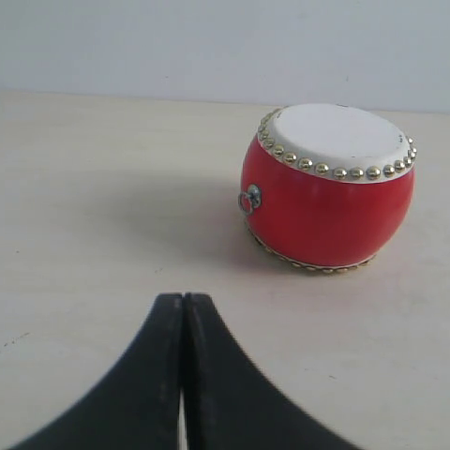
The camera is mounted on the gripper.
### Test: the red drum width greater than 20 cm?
No.

